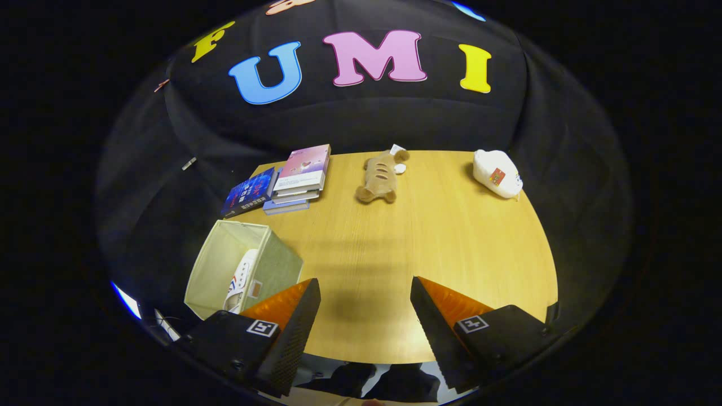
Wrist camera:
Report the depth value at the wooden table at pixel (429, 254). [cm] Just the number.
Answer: 39.7
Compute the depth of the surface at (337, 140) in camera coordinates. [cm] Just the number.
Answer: 76.8
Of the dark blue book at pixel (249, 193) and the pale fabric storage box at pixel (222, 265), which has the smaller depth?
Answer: pale fabric storage box
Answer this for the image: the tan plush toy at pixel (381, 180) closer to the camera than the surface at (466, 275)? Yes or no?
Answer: No.
